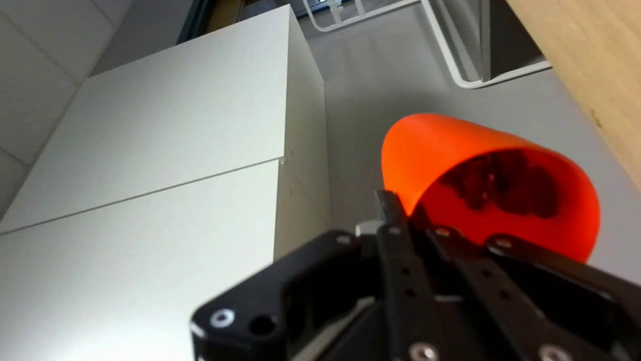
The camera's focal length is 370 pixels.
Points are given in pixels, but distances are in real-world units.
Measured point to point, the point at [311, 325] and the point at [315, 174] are 93 centimetres apart.
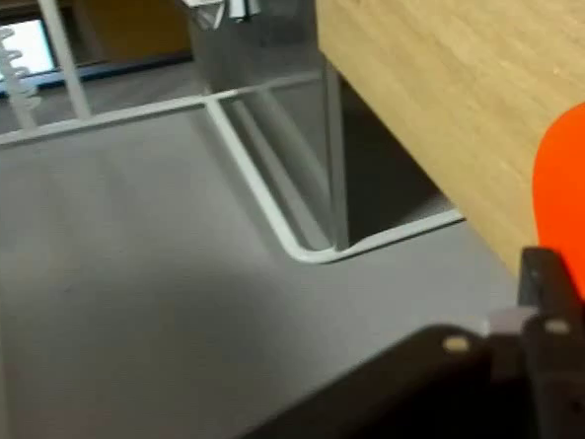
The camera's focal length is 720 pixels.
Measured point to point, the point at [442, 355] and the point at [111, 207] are 151 centimetres apart.
